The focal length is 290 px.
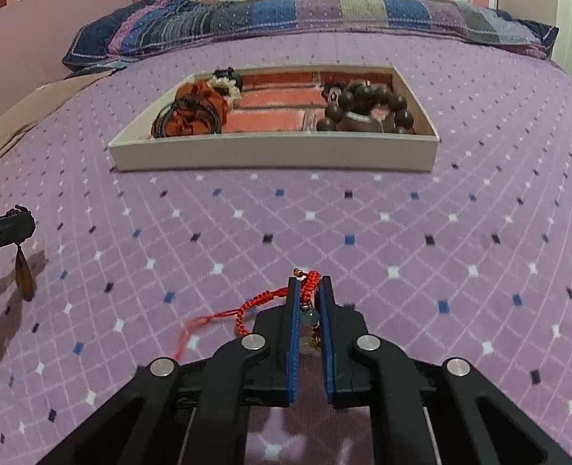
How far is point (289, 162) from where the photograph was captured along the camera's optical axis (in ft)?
0.81

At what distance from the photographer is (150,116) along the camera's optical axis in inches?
13.10

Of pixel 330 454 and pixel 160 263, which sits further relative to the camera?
pixel 160 263

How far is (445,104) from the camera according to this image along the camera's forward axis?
33.8 cm

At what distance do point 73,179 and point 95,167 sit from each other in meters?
0.03

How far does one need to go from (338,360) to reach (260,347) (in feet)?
0.07

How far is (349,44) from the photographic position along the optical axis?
643mm

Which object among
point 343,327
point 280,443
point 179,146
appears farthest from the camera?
point 179,146

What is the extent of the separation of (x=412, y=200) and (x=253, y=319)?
14.5cm

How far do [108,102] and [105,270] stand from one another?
54.1 centimetres

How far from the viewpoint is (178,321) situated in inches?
6.11

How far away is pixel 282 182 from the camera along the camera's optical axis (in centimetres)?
23.7

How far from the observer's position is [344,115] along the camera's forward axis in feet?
0.91

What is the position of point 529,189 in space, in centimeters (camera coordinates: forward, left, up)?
(20.3, -22.8, 3.7)

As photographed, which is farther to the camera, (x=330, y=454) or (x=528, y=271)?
(x=528, y=271)

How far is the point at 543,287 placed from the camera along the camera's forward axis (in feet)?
0.44

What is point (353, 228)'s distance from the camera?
19.2 centimetres

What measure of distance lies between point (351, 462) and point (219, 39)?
114.8 centimetres

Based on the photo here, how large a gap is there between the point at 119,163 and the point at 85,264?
0.450 feet

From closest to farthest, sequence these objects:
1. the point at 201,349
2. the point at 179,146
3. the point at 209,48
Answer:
the point at 201,349 → the point at 179,146 → the point at 209,48

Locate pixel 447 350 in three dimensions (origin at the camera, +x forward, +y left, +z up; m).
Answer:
(0.123, -0.080, -0.062)

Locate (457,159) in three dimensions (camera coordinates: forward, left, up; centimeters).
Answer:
(24.4, -16.8, 7.0)

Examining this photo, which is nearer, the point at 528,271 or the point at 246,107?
the point at 528,271
